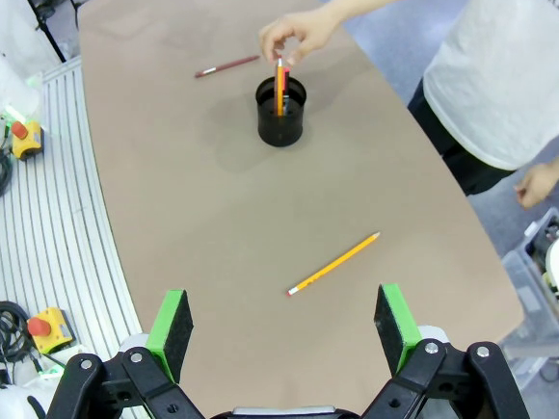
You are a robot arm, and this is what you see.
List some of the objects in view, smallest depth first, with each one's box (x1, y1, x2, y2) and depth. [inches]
1. yellow emergency stop box: [28, 307, 73, 354], 21.8 in
2. black pencil cup: [255, 77, 306, 147], 22.9 in
3. yellow emergency stop box: [12, 121, 43, 160], 28.7 in

